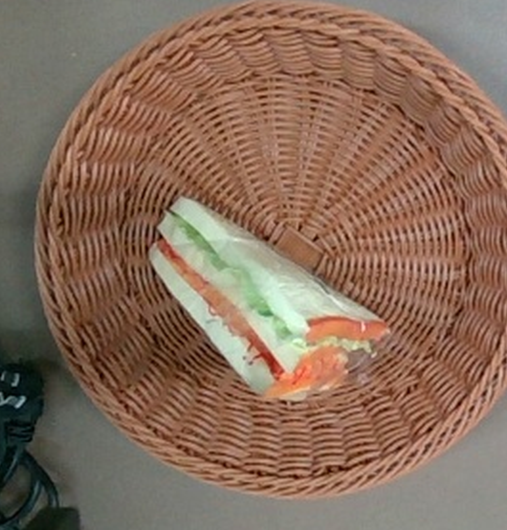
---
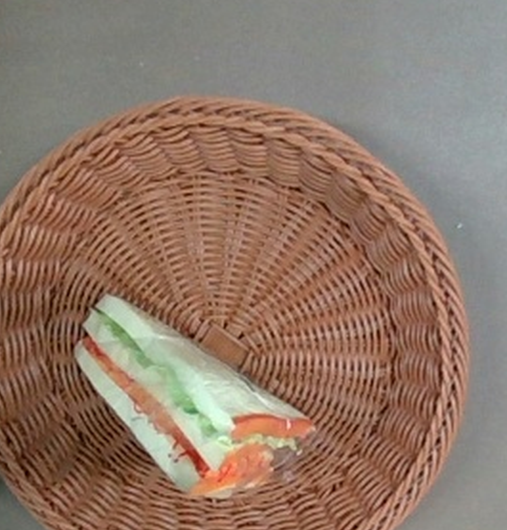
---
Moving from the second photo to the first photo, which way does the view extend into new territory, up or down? down
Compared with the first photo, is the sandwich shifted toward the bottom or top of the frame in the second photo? bottom
